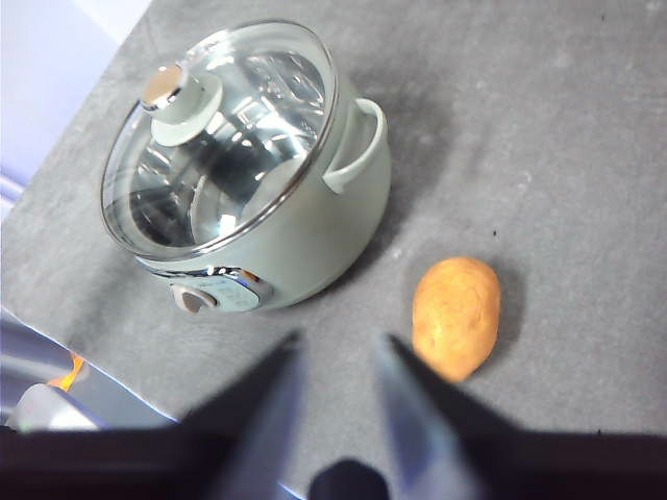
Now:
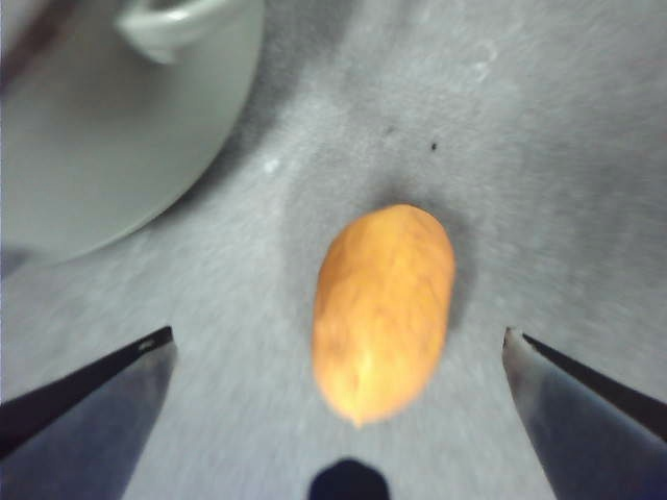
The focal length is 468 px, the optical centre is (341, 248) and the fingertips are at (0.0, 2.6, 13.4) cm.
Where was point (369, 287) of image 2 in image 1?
[438, 292]
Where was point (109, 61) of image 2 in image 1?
[316, 196]
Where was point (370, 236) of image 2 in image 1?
[440, 269]
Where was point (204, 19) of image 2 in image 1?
[357, 168]
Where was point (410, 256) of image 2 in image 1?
[462, 276]
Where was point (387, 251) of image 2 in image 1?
[448, 274]
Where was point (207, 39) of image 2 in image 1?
[358, 178]
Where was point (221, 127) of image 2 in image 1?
[367, 229]
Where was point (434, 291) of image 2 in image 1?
[476, 292]
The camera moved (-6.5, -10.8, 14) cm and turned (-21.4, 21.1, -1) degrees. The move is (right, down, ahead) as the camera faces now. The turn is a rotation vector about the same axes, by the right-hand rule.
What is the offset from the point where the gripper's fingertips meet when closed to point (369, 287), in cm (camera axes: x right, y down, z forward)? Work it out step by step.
Match in image 1: (438, 292)
Lens distortion: small
Corrected for the turn = (438, 292) rotated by (21.4, -21.1, 1) degrees = (263, 112)
Shift in y = 112 − 287 = -175 px
Pixels from centre = 112 − 248 = -136 px
Depth = (focal length × move down − pixels from centre × move ahead) / shift = (468 × (-10.8) − (-136) × 14) / (-175) = (-5054.4 − (-1904)) / (-175) = -3150.4 / (-175) = 18.0 cm
Right of the camera = (x − centre x) × depth / focal length = (369 − 341) × 18.0 / 468 = 1.1 cm
Down from the camera = (y − centre y) × depth / focal length = (287 − 248) × 18.0 / 468 = 1.5 cm
Offset = (right, down, depth) − fingertips = (1.1, 1.5, 18.0) − (0.0, 2.6, 13.4) = (1.1, -1.1, 4.6) cm
Is that point where the fingertips would close? no
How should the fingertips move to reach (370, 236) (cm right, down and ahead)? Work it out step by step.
Match in image 1: (440, 269)
Lens distortion: small
Corrected for the turn = (440, 269) rotated by (21.4, -21.1, 1) degrees = (265, 87)
Shift in y = 87 − 236 = -149 px
Pixels from centre = 87 − 248 = -161 px
Depth = (focal length × move down − pixels from centre × move ahead) / shift = (468 × (-10.8) − (-161) × 14) / (-149) = (-5054.4 − (-2254)) / (-149) = -2800.4 / (-149) = 18.8 cm
Right of the camera = (x − centre x) × depth / focal length = (370 − 341) × 18.8 / 468 = 1.2 cm
Down from the camera = (y − centre y) × depth / focal length = (236 − 248) × 18.8 / 468 = -0.5 cm
Offset = (right, down, depth) − fingertips = (1.2, -0.5, 18.8) − (0.0, 2.6, 13.4) = (1.2, -3.1, 5.4) cm
Is that point where the fingertips would close? no
